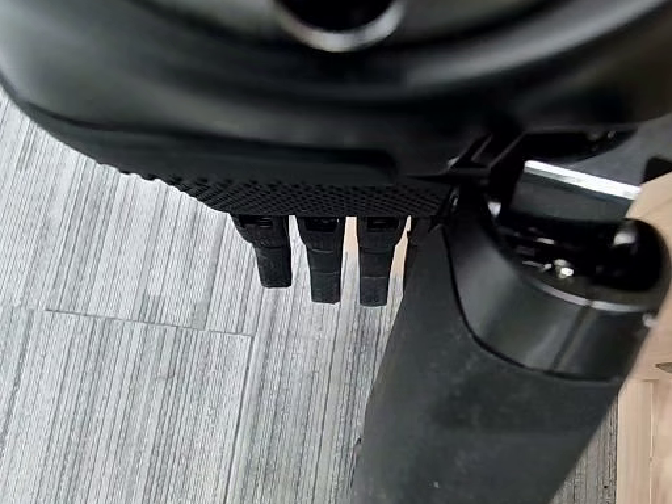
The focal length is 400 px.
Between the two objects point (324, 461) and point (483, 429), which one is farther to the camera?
point (324, 461)

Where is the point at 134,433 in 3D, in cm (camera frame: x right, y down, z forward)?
(-27.6, 25.0, 54.7)

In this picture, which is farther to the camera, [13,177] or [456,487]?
[13,177]

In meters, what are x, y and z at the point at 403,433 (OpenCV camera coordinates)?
(0.012, 0.031, 0.065)

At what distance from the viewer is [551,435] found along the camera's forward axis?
5.5 cm

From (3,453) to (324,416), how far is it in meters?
0.442

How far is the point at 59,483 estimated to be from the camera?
53.3cm

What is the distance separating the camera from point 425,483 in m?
0.065

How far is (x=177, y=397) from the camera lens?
0.557 m

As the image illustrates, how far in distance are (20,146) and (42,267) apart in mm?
203

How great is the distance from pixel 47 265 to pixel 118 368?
19.1 centimetres

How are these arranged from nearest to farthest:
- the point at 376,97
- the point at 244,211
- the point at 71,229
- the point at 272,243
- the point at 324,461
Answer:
1. the point at 376,97
2. the point at 244,211
3. the point at 272,243
4. the point at 324,461
5. the point at 71,229

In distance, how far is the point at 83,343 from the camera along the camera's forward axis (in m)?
0.596

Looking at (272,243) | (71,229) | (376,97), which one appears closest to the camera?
(376,97)

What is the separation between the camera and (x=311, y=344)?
0.556 meters

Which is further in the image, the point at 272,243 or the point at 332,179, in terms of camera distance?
the point at 272,243

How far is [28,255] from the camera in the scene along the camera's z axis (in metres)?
0.629

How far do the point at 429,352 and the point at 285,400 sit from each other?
52.3cm

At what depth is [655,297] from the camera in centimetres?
4.8

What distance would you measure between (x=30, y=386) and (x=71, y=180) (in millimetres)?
310

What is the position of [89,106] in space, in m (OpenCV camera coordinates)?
(-0.031, -0.018, 0.054)

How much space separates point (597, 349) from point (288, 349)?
534 millimetres

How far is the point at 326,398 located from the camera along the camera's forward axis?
534 mm
